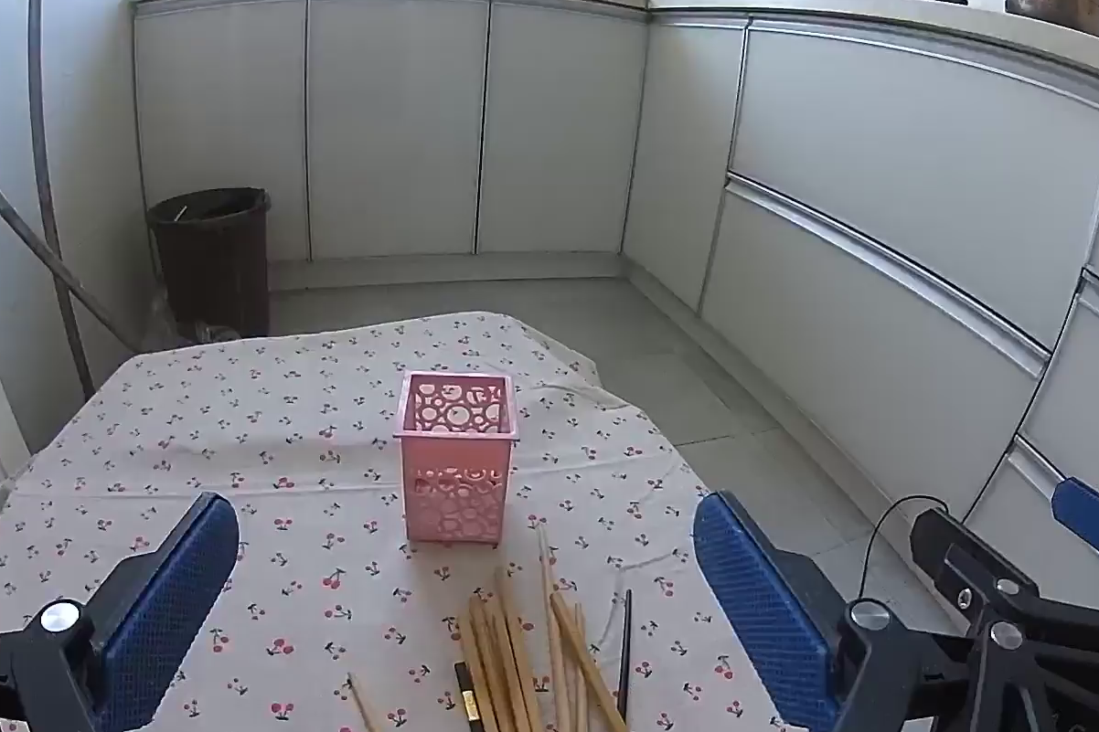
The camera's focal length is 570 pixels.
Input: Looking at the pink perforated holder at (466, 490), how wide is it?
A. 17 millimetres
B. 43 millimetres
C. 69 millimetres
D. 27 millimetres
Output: C. 69 millimetres
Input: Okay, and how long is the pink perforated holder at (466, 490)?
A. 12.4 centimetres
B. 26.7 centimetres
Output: A. 12.4 centimetres
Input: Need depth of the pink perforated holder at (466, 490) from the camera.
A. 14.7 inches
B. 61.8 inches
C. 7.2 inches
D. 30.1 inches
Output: A. 14.7 inches
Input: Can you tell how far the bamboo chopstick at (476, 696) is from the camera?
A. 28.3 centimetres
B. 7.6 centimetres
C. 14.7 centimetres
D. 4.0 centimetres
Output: A. 28.3 centimetres
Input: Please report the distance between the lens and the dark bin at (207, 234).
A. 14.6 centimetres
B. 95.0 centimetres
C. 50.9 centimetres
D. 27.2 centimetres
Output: B. 95.0 centimetres
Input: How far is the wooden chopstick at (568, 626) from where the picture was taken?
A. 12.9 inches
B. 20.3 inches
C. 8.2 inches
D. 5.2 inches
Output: A. 12.9 inches
